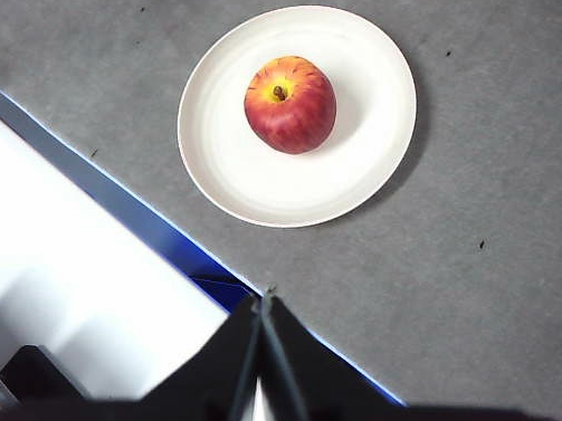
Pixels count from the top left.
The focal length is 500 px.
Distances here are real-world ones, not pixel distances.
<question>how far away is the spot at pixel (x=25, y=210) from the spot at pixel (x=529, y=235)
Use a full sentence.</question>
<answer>Between the spot at pixel (x=529, y=235) and the spot at pixel (x=25, y=210), the distance is 43 cm.</answer>
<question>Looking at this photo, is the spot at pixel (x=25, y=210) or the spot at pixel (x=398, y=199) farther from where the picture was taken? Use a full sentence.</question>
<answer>Comparing the spot at pixel (x=398, y=199) and the spot at pixel (x=25, y=210), the more distant object is the spot at pixel (x=25, y=210).</answer>
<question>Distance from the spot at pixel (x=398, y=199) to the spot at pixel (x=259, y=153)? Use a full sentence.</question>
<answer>The segment joining the spot at pixel (x=259, y=153) and the spot at pixel (x=398, y=199) has a length of 12 cm.</answer>
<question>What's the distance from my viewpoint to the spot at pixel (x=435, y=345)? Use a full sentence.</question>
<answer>Along the camera's viewing axis, the spot at pixel (x=435, y=345) is 37 cm out.</answer>
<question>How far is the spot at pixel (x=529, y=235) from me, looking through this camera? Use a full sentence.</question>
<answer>The distance from the camera to the spot at pixel (x=529, y=235) comes out to 38 cm.</answer>
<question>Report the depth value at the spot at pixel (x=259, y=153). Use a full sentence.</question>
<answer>The spot at pixel (x=259, y=153) has a depth from the camera of 43 cm.</answer>
